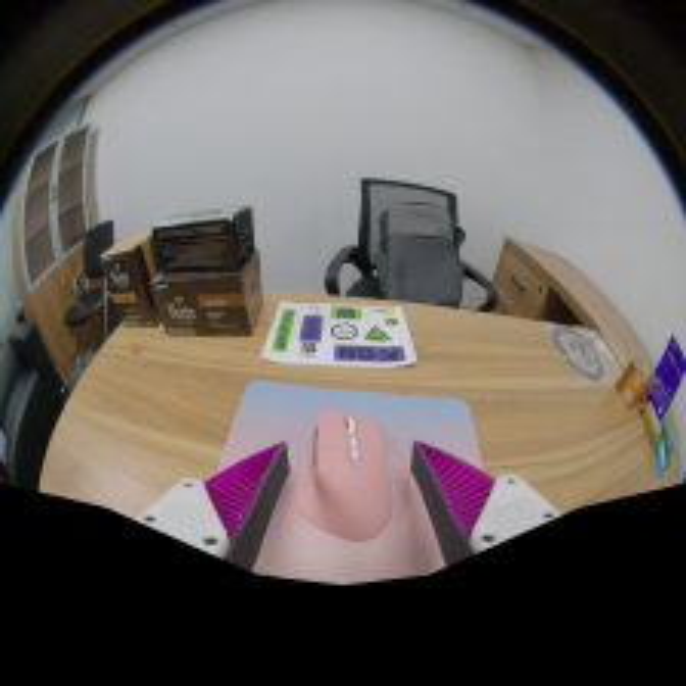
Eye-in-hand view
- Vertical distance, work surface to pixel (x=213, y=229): 6.2 inches.
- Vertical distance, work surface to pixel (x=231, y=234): 5.8 inches.
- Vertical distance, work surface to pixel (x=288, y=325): 0.0 inches.
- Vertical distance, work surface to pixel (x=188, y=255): 4.8 inches.
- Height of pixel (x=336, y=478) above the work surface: 1.4 inches.
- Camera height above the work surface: 9.5 inches.
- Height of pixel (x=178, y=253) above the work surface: 5.1 inches.
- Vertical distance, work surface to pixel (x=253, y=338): 0.0 inches.
